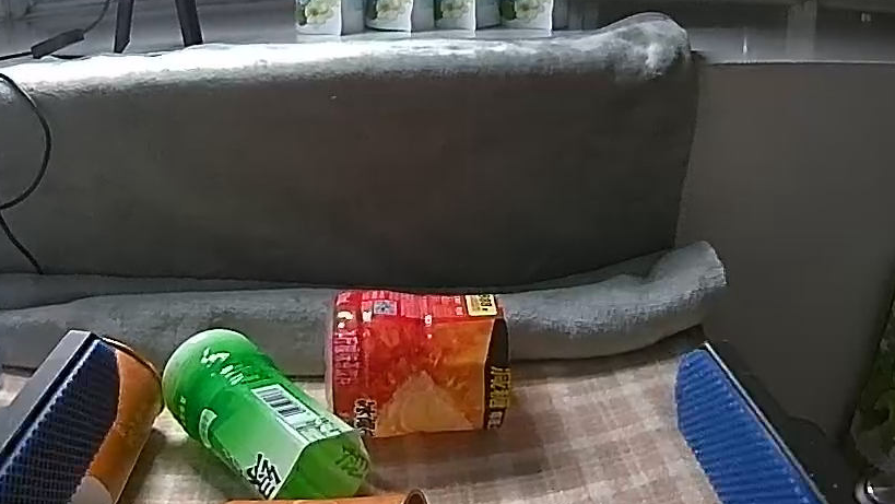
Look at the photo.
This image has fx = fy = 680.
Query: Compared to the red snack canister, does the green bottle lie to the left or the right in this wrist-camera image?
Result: left
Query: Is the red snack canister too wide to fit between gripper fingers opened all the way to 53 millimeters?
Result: yes
